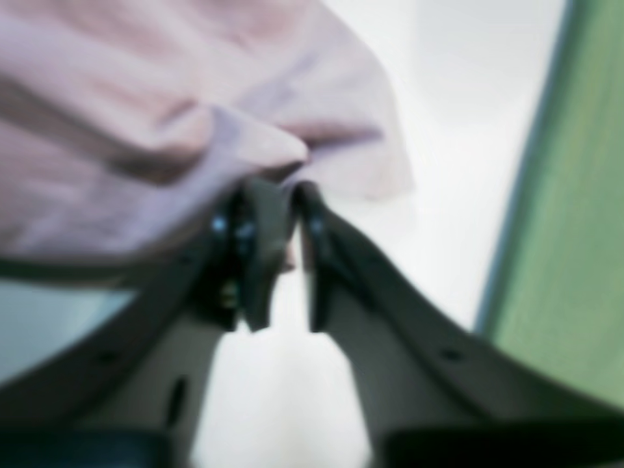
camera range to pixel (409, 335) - 6 centimeters
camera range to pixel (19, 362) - 12 centimeters
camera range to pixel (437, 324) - 7 centimeters
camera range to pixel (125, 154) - 12 centimeters
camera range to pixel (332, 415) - 17 centimeters
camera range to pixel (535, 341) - 21 centimeters
